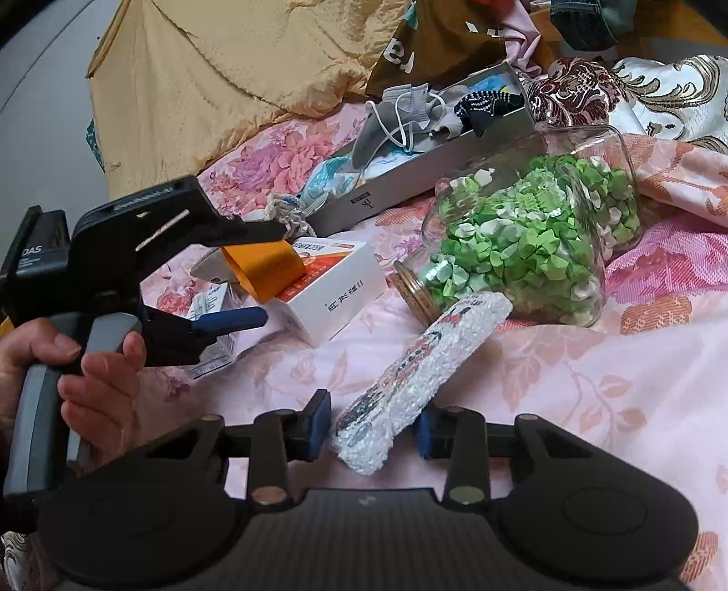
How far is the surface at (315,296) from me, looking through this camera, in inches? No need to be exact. 9
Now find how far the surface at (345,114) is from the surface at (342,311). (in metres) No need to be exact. 0.58
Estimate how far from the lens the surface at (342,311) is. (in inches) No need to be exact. 9
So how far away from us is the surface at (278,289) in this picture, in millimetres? 230
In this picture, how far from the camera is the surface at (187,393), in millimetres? 267
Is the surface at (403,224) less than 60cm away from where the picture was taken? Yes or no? yes
